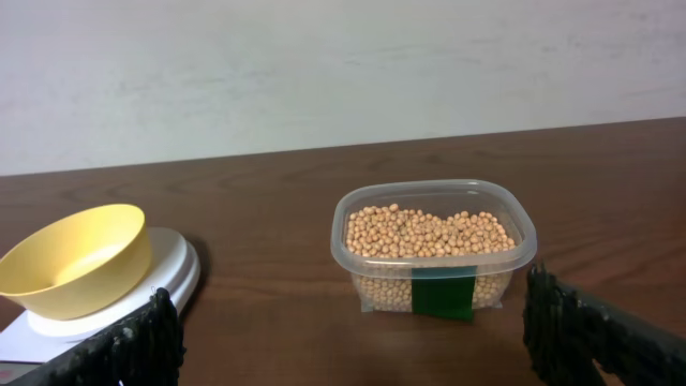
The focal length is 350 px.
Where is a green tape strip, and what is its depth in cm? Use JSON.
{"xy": [442, 295], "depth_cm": 27.2}
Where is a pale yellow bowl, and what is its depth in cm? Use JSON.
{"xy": [60, 261], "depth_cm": 33.1}
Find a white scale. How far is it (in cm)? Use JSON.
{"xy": [36, 338], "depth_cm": 29.4}
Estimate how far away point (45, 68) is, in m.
0.58
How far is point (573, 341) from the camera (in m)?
0.07
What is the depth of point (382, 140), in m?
0.61
